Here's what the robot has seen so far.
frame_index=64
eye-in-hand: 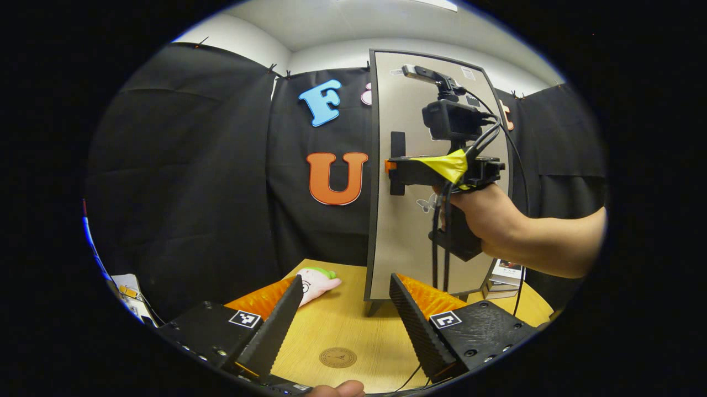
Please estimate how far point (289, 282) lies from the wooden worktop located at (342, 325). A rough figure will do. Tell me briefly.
45 cm or so.
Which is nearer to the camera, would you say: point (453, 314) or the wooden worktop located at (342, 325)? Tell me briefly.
Looks like point (453, 314).
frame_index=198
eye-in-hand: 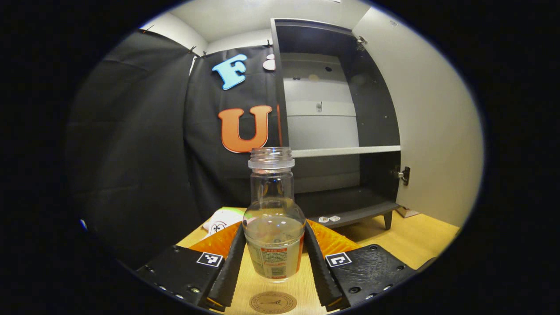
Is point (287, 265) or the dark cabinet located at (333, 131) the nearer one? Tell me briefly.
Point (287, 265) is closest.
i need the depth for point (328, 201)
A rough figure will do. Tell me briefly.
42 cm.
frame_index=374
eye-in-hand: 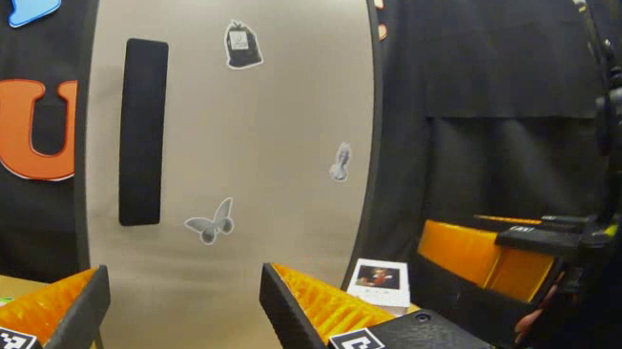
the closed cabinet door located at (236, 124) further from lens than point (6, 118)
no
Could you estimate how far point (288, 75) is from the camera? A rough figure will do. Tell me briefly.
33 cm from the camera.
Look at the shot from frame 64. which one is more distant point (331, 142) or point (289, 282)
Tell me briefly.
Point (331, 142) is further away.
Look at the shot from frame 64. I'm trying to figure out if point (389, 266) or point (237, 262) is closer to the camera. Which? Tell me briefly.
Closer: point (389, 266)
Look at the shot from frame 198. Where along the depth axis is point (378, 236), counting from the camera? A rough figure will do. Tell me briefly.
Close to 31 cm.
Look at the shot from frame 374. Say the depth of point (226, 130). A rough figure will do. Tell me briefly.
The depth is 30 cm.
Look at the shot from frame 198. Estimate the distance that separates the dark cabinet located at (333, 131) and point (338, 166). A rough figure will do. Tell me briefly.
16 cm
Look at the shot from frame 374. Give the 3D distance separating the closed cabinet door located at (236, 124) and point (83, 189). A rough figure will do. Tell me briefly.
Estimated: 17 cm.
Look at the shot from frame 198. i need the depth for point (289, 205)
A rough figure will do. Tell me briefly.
Close to 11 cm.
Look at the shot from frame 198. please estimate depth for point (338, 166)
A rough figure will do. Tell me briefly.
Close to 53 cm.
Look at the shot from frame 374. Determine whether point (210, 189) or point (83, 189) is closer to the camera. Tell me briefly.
That would be point (83, 189).
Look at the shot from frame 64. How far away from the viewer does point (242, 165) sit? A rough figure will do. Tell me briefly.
72 cm from the camera.
